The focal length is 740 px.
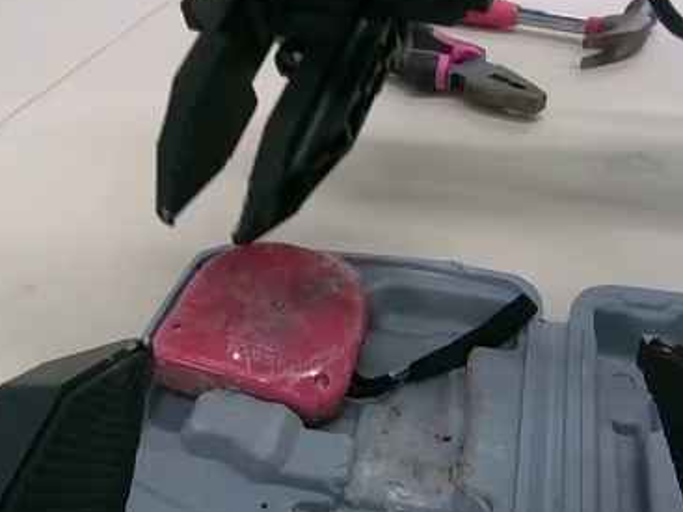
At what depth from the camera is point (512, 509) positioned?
0.18 metres

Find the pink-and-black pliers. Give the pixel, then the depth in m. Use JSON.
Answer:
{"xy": [477, 71], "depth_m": 0.383}

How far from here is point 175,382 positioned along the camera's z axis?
0.716 ft

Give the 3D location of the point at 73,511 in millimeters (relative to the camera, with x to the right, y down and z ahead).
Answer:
(-27, 26, 71)

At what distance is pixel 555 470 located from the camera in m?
0.18

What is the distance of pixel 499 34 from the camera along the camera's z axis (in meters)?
0.45

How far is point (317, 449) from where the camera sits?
198 millimetres

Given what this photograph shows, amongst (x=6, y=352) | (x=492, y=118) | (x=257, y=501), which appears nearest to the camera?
(x=257, y=501)

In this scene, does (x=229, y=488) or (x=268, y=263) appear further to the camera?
(x=268, y=263)

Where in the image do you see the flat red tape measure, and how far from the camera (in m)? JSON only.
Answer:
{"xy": [261, 323], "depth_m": 0.224}

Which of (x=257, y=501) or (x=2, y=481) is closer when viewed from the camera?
(x=2, y=481)

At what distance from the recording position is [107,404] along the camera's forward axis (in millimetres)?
81

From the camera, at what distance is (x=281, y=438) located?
0.20 meters

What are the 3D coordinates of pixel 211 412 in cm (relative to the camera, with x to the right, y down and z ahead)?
(-3.8, 4.5, 20.5)

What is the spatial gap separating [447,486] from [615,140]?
22.0 cm

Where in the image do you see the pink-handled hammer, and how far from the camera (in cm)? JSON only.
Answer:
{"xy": [594, 25], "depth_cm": 42.4}

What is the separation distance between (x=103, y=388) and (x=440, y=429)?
0.465 ft

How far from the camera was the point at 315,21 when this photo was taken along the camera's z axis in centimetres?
21.6

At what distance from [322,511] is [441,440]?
40 mm

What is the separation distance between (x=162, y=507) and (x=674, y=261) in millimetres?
201
